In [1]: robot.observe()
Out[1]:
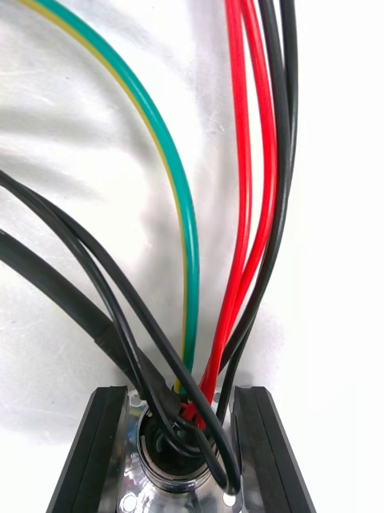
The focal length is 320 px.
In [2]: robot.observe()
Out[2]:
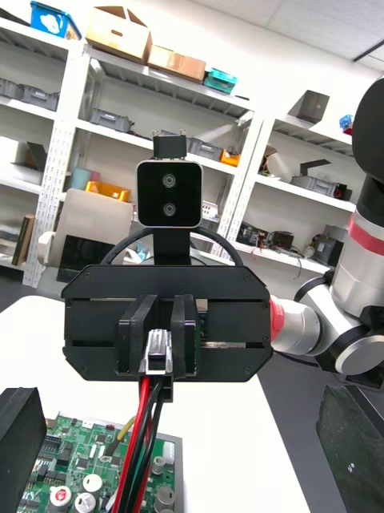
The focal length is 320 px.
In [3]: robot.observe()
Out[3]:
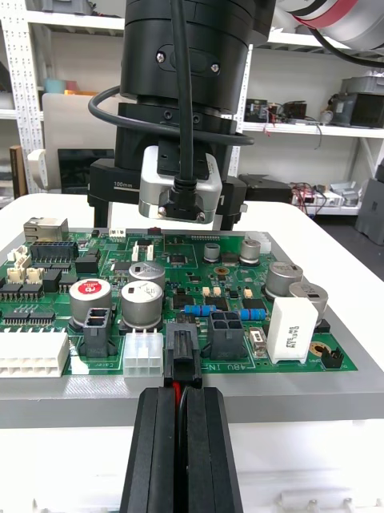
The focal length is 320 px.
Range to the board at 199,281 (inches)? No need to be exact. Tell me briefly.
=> 7 inches.
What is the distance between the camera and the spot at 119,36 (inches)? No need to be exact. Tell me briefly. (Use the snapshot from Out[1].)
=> About 3 inches.
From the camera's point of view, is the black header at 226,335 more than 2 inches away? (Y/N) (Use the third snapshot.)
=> Y
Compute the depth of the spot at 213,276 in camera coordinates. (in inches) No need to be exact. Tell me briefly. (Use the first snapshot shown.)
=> Looks like 4 inches.
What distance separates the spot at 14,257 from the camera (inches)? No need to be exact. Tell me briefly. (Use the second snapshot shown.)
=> 98 inches.
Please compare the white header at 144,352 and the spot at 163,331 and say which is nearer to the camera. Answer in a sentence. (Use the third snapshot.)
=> The nearer one is the white header at 144,352.
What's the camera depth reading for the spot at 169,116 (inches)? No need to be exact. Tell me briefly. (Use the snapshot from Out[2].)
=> Roughly 104 inches.
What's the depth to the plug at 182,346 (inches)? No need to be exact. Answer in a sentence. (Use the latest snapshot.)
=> I'd estimate 4 inches.
